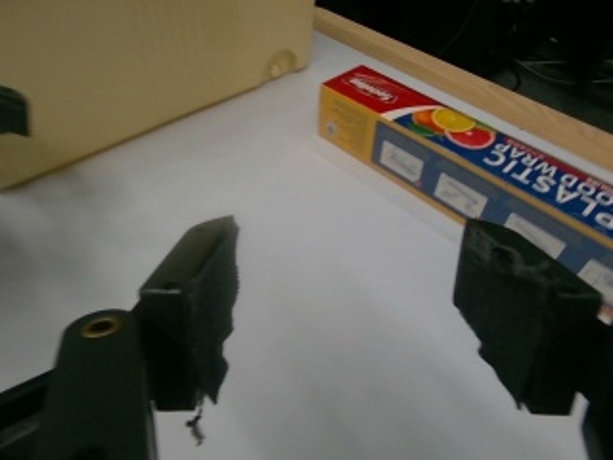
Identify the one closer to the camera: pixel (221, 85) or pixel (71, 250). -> Pixel (71, 250)
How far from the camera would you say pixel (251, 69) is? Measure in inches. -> 16.2 in
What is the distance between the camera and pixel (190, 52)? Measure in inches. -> 13.9 in
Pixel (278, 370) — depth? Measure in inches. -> 9.2 in
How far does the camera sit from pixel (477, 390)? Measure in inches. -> 9.0 in
